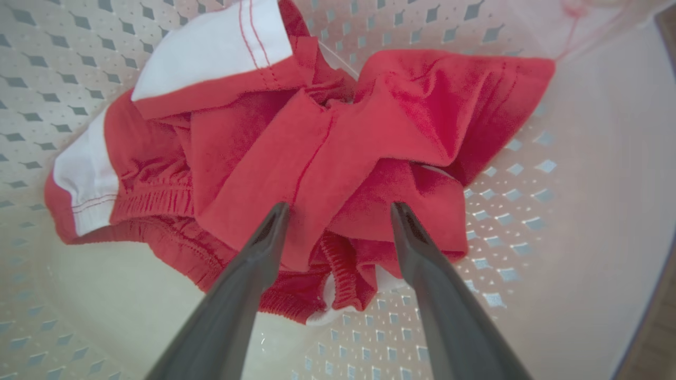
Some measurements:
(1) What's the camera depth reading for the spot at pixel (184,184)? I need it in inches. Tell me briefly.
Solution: I'd estimate 5.6 inches.
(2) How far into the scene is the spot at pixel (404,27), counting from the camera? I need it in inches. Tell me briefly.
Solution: 4.8 inches or so.
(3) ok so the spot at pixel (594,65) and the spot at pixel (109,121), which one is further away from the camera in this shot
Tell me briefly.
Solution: The farther one is the spot at pixel (109,121).
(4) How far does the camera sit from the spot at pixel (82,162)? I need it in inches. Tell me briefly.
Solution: It's roughly 5.4 inches from the lens.
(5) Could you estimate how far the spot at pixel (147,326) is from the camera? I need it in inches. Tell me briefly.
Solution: Maybe 6.7 inches.
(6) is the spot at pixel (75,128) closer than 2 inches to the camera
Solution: no
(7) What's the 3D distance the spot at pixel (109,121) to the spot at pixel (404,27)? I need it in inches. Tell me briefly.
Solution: ~6.5 inches
